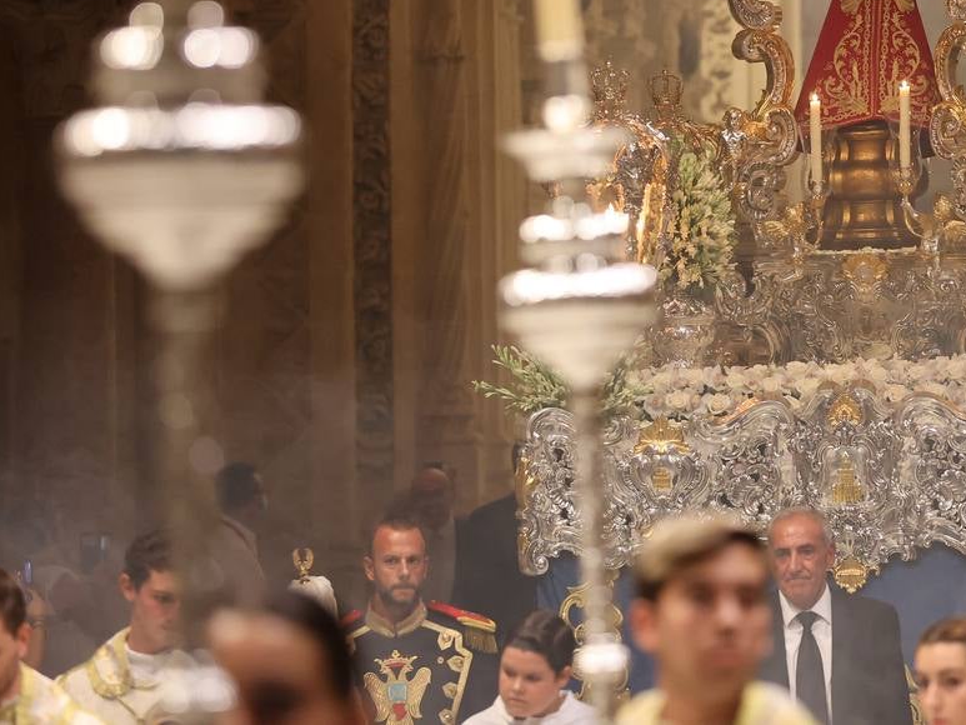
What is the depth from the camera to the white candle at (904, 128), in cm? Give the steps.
Edges: (905, 79), (905, 177)
True size across the view ≈ 39.2 cm
Size in the image = 177 - 79 = 98 px
Focal length ≈ 5240 px
Distance from the camera = focal length * true size / size in the image = 5240 * 39.2 / 98 = 2096.0 cm
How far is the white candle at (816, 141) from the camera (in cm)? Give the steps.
Edges: (815, 92), (815, 190)
True size across the view ≈ 40.0 cm
Size in the image = 190 - 92 = 98 px
Distance from the camera = focal length * true size / size in the image = 5240 * 40.0 / 98 = 2138.8 cm
